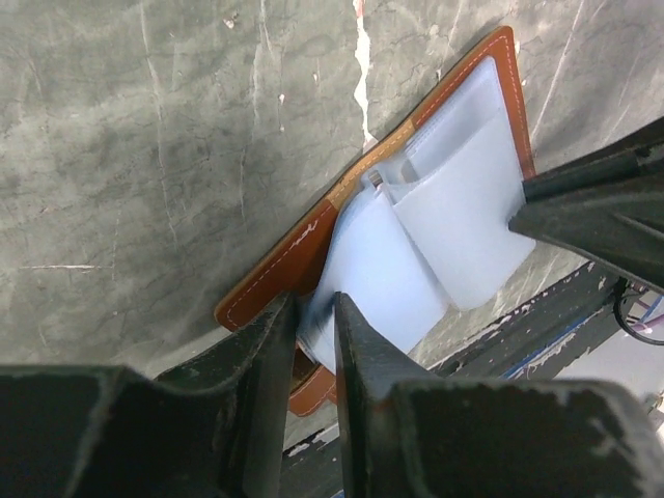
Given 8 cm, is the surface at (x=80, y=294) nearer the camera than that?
No.

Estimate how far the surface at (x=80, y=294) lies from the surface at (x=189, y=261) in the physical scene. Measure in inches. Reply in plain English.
The real-world distance between the surface at (x=189, y=261) and the surface at (x=80, y=294) is approximately 1.3 in.

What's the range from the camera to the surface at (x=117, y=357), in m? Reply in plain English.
The distance between the lens and the surface at (x=117, y=357) is 0.131 m.

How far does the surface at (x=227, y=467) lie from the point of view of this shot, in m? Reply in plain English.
The surface at (x=227, y=467) lies at roughly 0.058 m from the camera.

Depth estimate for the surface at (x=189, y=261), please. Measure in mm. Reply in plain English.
The distance from the camera to the surface at (x=189, y=261) is 132 mm.

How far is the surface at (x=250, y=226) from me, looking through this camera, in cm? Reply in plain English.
The z-distance from the camera to the surface at (x=250, y=226) is 13.9 cm.

